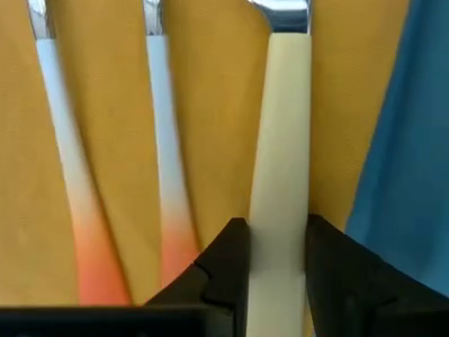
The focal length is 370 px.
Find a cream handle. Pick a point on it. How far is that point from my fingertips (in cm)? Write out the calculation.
Where the fingertips would meet: pixel (272, 230), depth: about 10.9 cm
Cream handle: pixel (278, 195), depth: about 9.3 cm
Forward = object depth - fingertip depth = 9.3 - 10.9 = -1.6 cm
Right of the fingertips: about 0.0 cm
Down from the fingertips: about -1.2 cm
Distance = sqrt(forward^2 + right^2 + down^2) = sqrt((-1.6)^2 + 0.0^2 + (-1.2)^2) = 2.0 cm
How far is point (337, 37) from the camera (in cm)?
8.7
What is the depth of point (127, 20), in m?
0.10
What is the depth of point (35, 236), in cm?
12.1
